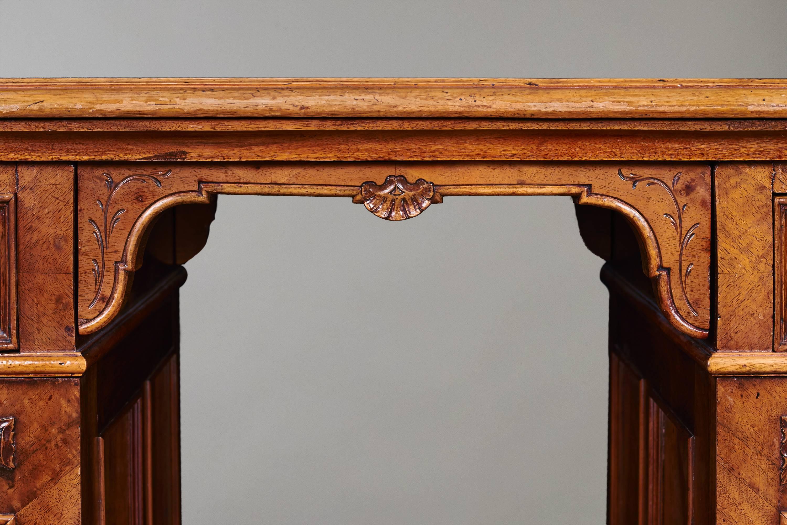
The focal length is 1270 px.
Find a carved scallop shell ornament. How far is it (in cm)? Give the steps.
Position in the image: (397, 198)
Opposite edges: (362, 198), (433, 196)
Apparent span = sqrt((433 - 362)^2 + (198 - 196)^2) = 71 px
Physical span ≈ 7.0 cm
Depth = focal length * physical span / apparent span = 1270 * 7.0 / 71 = 125.2 cm
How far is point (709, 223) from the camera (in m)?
1.252
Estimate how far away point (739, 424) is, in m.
1.265
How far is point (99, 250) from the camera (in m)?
1.251
